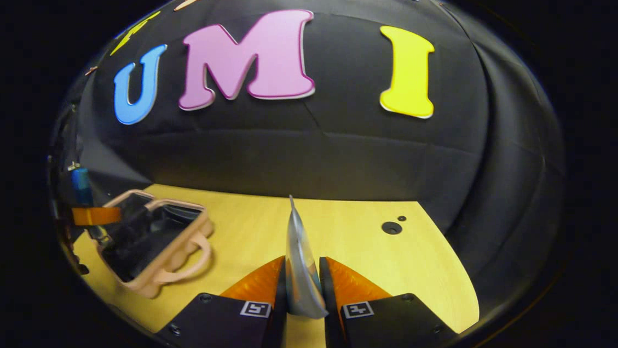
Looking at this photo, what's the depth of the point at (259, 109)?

Maybe 15.1 in.

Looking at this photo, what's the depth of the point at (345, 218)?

Maybe 17.8 in.

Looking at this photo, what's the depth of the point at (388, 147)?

Maybe 17.0 in.

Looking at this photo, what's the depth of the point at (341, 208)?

Maybe 19.7 in.

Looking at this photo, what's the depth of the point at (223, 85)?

Maybe 13.4 in.

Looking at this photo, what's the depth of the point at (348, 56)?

Maybe 12.4 in.

